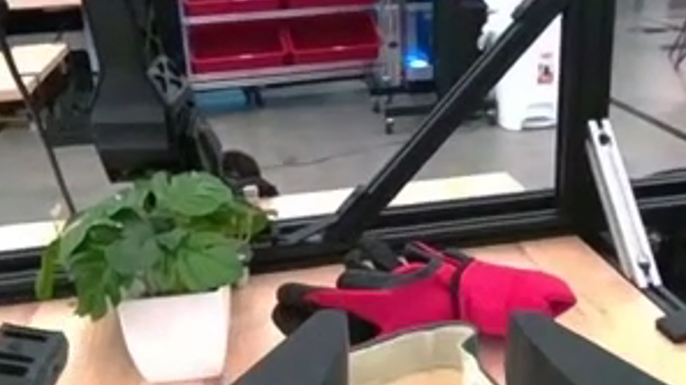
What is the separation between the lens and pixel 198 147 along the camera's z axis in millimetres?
598

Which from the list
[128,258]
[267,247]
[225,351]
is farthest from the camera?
[267,247]

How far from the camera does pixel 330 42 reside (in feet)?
12.93

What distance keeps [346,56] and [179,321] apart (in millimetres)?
3537

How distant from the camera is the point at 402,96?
3.87m

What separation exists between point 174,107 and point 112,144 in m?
0.05

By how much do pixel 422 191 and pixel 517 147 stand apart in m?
2.67

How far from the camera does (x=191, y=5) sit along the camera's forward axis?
12.935 feet

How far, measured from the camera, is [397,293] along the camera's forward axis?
50.0 centimetres

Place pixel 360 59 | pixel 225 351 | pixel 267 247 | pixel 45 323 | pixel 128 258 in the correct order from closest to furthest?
pixel 128 258, pixel 225 351, pixel 45 323, pixel 267 247, pixel 360 59

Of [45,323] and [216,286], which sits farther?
[45,323]

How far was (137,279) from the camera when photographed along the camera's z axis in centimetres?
46.1

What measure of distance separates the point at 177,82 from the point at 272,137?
310.9 cm

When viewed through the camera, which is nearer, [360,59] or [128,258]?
[128,258]

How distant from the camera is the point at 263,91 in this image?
14.915ft

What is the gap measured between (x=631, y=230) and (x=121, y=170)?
411mm

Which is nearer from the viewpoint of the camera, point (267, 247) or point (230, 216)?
point (230, 216)

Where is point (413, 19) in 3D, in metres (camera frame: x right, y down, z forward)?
(0.357, -0.868, 3.810)

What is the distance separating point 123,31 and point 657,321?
43.4cm

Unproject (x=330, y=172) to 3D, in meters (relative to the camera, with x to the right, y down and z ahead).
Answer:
(-0.052, -0.081, 3.153)

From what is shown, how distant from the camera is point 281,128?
12.537 feet

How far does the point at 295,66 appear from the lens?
3.96 metres

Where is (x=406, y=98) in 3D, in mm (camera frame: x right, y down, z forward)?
(327, -479, 3866)
